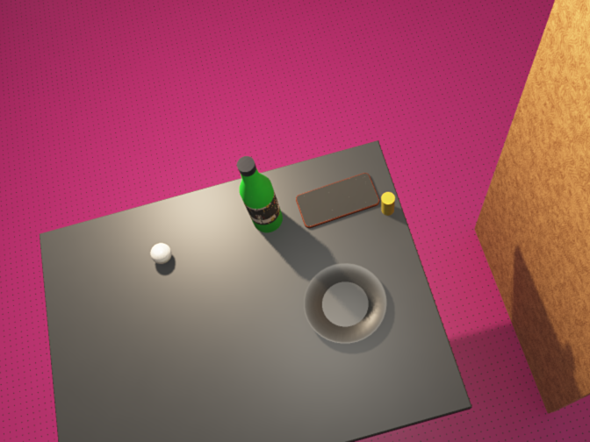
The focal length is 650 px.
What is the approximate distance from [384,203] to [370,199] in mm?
59

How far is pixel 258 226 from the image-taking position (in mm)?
1254

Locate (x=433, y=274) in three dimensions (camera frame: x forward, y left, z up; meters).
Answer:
(1.946, -0.418, -0.163)

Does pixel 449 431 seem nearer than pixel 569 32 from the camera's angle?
No

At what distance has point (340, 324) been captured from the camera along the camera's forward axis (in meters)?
1.18

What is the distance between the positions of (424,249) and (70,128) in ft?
4.29

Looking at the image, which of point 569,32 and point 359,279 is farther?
point 359,279

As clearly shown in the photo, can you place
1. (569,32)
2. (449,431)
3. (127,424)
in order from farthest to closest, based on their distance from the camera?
(449,431), (127,424), (569,32)

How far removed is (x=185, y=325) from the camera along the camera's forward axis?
122.0 cm

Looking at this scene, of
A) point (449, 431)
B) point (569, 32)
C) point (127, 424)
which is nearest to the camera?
point (569, 32)

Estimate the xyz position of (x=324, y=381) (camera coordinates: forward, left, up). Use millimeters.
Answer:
(1148, -52, -286)

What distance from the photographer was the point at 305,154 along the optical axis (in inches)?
85.07

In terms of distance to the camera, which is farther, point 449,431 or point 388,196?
point 449,431

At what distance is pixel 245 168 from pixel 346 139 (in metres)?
1.14

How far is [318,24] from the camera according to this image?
2368 millimetres

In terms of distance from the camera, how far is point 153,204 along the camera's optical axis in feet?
4.36

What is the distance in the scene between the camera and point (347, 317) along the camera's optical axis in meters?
1.18

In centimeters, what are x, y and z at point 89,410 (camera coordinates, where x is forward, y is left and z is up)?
(117.9, 37.2, -34.3)

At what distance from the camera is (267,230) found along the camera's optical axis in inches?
49.70

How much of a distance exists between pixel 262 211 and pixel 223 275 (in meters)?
0.16

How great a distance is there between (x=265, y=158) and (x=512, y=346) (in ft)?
3.21

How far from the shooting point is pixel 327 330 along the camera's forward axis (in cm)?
117.2

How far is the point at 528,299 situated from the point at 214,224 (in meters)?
0.86
